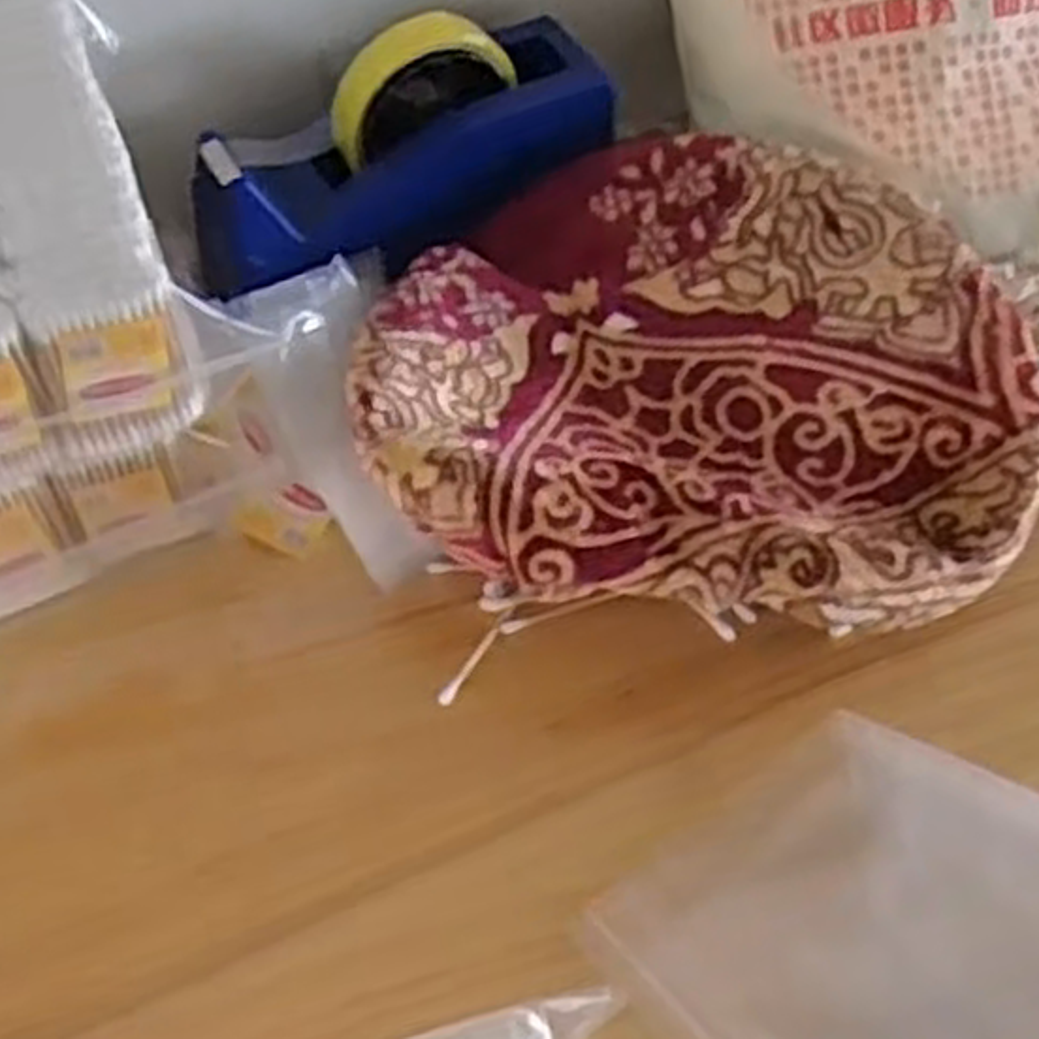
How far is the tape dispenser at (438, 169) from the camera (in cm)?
67.3
